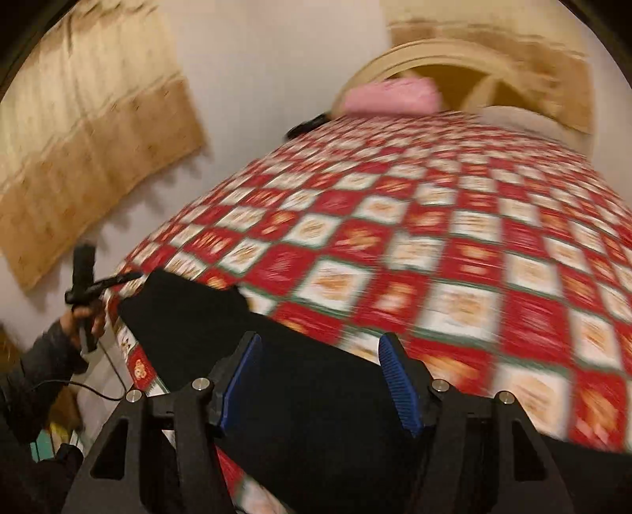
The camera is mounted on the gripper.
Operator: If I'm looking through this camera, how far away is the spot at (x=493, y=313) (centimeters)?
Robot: 20.6 cm
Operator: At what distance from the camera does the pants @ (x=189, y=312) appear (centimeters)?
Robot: 31.5 cm
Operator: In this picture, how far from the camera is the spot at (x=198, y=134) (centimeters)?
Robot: 127.4 cm
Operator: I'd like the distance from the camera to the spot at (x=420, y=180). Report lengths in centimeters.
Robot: 48.7 cm
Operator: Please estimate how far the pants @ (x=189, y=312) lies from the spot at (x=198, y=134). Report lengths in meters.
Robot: 1.492 m
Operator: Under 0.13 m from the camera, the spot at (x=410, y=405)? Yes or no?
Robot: yes
